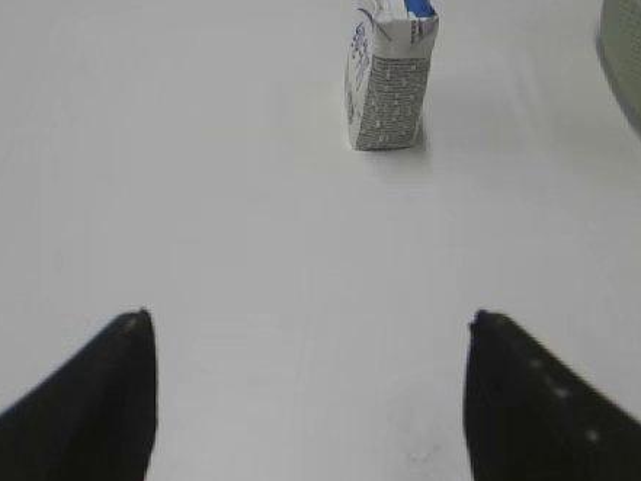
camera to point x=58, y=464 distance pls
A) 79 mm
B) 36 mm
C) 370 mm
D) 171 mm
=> A)
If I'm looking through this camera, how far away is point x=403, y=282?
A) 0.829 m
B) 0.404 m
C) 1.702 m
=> B)
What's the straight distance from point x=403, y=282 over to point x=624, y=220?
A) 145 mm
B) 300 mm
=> A)
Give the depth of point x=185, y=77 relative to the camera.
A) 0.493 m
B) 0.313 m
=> A)
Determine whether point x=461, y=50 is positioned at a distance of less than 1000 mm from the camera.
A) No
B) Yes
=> B)
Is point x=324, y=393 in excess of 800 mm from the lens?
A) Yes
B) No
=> B)
